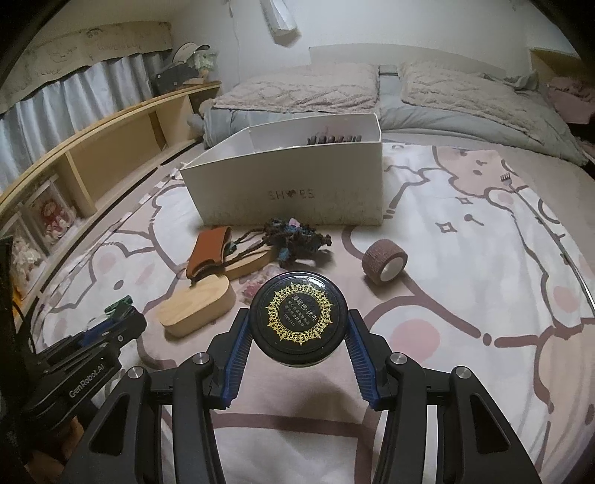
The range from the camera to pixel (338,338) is ninety-seven millimetres.
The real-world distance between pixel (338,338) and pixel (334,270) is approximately one hundred forty-eight millimetres.
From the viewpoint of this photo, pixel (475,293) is one hundred eighty millimetres away.
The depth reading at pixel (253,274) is two hundred fifty-nine millimetres.
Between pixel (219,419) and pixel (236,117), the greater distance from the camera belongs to pixel (236,117).
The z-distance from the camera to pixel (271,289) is one hundred ten millimetres.
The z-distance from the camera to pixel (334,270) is two hundred forty-three millimetres.
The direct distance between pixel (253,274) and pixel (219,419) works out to one hundred sixty-one millimetres.
